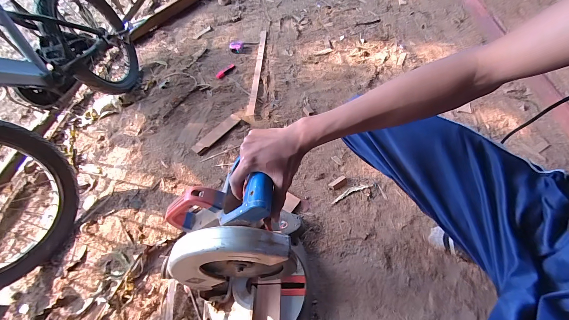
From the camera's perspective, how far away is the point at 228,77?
1.12 metres

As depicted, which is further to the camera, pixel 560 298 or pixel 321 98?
pixel 321 98

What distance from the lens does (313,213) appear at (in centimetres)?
71.8

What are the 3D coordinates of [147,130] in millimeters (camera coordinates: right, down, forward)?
(-538, -115, 992)

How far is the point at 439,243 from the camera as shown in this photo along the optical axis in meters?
0.61

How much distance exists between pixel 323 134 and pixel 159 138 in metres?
0.80

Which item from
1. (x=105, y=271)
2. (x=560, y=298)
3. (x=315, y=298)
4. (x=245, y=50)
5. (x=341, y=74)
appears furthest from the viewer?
(x=245, y=50)

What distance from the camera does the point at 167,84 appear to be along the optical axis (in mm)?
1128

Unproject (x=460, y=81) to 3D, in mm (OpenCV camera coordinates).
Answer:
(231, -102, 331)

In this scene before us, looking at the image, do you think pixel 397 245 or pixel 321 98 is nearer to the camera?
pixel 397 245

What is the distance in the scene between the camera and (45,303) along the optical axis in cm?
64.7

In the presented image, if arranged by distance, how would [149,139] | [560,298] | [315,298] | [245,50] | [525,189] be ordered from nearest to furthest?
[560,298]
[525,189]
[315,298]
[149,139]
[245,50]

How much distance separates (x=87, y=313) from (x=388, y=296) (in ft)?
2.36

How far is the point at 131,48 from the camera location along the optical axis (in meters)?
1.19

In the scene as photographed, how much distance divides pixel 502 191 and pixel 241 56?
1105 mm

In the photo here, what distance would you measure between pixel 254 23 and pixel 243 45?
251 mm

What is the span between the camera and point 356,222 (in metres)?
0.69

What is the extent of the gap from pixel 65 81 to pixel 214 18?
2.885ft

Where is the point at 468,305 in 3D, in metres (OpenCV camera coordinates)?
(0.393, 0.311, 0.540)

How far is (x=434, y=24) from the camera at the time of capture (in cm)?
123.4

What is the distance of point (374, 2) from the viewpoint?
140.5cm

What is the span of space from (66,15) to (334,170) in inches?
53.46

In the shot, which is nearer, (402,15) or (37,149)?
(37,149)
